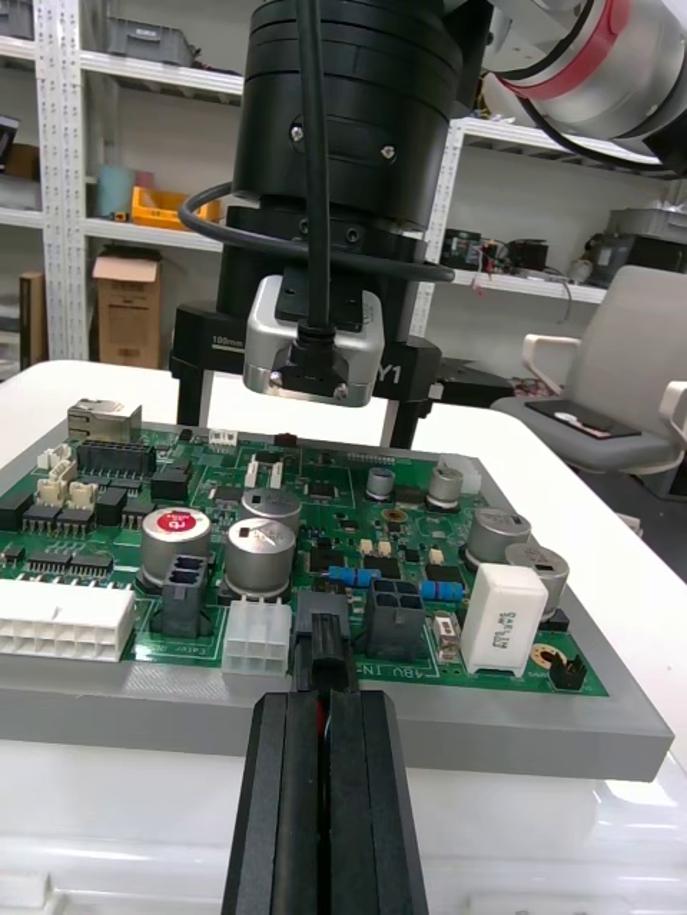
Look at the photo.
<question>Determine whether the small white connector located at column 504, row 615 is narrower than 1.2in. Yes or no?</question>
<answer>yes</answer>
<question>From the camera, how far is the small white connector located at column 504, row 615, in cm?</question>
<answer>12.8cm</answer>
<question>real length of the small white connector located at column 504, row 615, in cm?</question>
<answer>2.5cm</answer>
